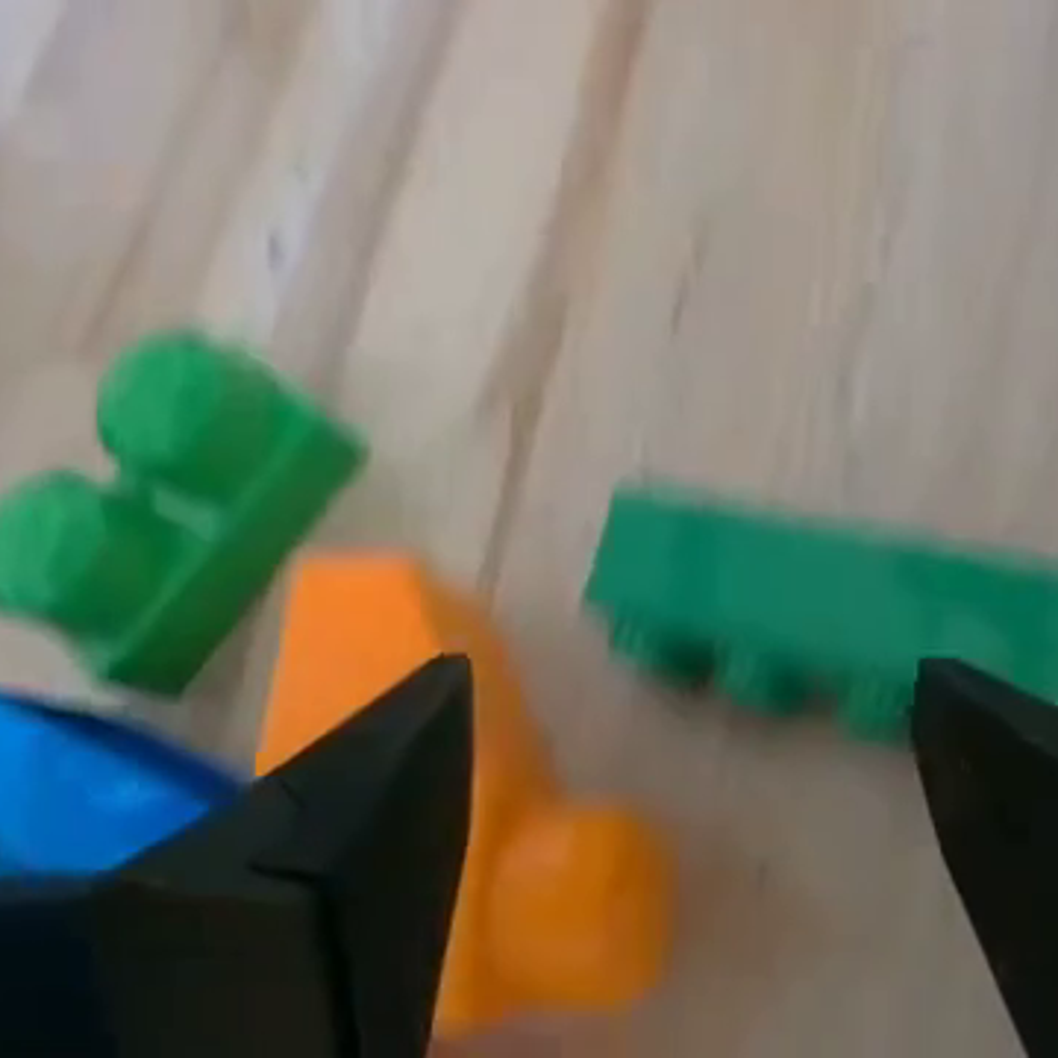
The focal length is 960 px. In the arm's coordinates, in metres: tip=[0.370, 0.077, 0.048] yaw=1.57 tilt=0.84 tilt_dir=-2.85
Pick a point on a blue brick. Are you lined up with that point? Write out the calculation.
Blue brick: at (24, 792)
Where the gripper would land if it went straight down: (766, 764)
Error right in the picture ≈ -0.107 m
Error up in the picture ≈ -0.004 m
Picture right, in the arm's axes = (cos(yaw), sin(yaw)) = (cos(1.57), sin(1.57)) = (0.001, 1.000)
Picture up, in the arm's axes = (-sin(yaw), cos(yaw)) = (-1.000, 0.001)
Move = error right · picture right + error up · picture up = -0.107 · (0.001, 1.000) + (-0.004) · (-1.000, 0.001) = (0.004, -0.107) m
Target = tip + move = (0.370, 0.077) + (0.004, -0.107) = (0.374, -0.030) m
Length of the move = √(0.004² + (-0.107)²) = 0.107 m
Lined up (within 0.02 m)? 0.107 ≥ 0.02, so no
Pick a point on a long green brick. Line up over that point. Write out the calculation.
Long green brick: at (844, 615)
Where the gripper would land if it went straight down: (766, 764)
Error right in the picture ≈ 0.015 m
Error up in the picture ≈ 0.013 m
Picture right, in the arm's axes = (cos(yaw), sin(yaw)) = (cos(1.57), sin(1.57)) = (0.001, 1.000)
Picture up, in the arm's axes = (-sin(yaw), cos(yaw)) = (-1.000, 0.001)
Move = error right · picture right + error up · picture up = 0.015 · (0.001, 1.000) + 0.013 · (-1.000, 0.001) = (-0.013, 0.015) m
Target = tip + move = (0.370, 0.077) + (-0.013, 0.015) = (0.357, 0.092) m
Length of the move = √((-0.013)² + 0.015²) = 0.01985 m
Already lined up (within 0.02 m)? 0.01985 < 0.02, so yes
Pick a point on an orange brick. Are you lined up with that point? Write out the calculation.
Orange brick: at (574, 903)
Where the gripper would land if it went straight down: (766, 764)
Error right in the picture ≈ -0.020 m
Error up in the picture ≈ -0.021 m
Picture right, in the arm's axes = (cos(yaw), sin(yaw)) = (cos(1.57), sin(1.57)) = (0.001, 1.000)
Picture up, in the arm's axes = (-sin(yaw), cos(yaw)) = (-1.000, 0.001)
Move = error right · picture right + error up · picture up = -0.020 · (0.001, 1.000) + (-0.021) · (-1.000, 0.001) = (0.021, -0.020) m
Target = tip + move = (0.370, 0.077) + (0.021, -0.020) = (0.391, 0.057) m
Length of the move = √(0.021² + (-0.020)²) = 0.029 m
Lined up (within 0.02 m)? 0.029 ≥ 0.02, so no
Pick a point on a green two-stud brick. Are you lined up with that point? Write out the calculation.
Green two-stud brick: at (171, 530)
Where the gripper would land if it went straight down: (766, 764)
Error right in the picture ≈ -0.099 m
Error up in the picture ≈ 0.043 m
Picture right, in the arm's axes = (cos(yaw), sin(yaw)) = (cos(1.57), sin(1.57)) = (0.001, 1.000)
Picture up, in the arm's axes = (-sin(yaw), cos(yaw)) = (-1.000, 0.001)
Move = error right · picture right + error up · picture up = -0.099 · (0.001, 1.000) + 0.043 · (-1.000, 0.001) = (-0.043, -0.099) m
Target = tip + move = (0.370, 0.077) + (-0.043, -0.099) = (0.327, -0.022) m
Length of the move = √((-0.043)² + (-0.099)²) = 0.108 m
Lined up (within 0.02 m)? 0.108 ≥ 0.02, so no
